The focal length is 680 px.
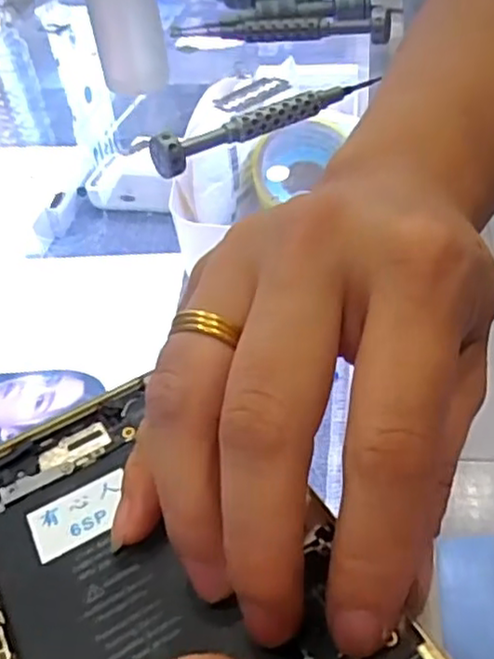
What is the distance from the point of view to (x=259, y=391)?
12.5cm

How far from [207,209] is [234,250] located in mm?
484

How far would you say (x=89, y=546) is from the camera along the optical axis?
0.524 ft

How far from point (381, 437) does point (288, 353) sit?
0.075 feet

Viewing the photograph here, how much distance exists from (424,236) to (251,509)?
0.204 ft

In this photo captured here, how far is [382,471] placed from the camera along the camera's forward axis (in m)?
0.123

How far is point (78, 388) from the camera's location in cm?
52.0

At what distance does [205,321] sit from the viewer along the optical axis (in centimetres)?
14.2

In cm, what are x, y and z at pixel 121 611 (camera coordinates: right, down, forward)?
(-2.7, 6.1, 14.7)

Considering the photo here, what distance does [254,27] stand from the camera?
0.387 m

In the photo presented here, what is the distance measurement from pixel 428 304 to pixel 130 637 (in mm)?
92

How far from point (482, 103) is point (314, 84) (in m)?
0.502

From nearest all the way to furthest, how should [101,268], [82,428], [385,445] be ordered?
[385,445] < [82,428] < [101,268]

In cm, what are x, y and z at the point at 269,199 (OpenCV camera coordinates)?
(1.9, -11.1, 58.2)

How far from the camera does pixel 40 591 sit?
0.154 m

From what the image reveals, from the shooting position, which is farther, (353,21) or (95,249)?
(95,249)

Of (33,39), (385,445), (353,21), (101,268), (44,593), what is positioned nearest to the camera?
(385,445)

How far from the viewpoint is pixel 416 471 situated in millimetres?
123

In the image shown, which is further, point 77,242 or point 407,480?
point 77,242

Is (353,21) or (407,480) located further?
(353,21)

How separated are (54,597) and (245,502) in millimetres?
57

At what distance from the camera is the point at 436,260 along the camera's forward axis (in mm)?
131

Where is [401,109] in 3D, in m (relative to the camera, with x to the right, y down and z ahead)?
(0.050, -0.071, 0.217)
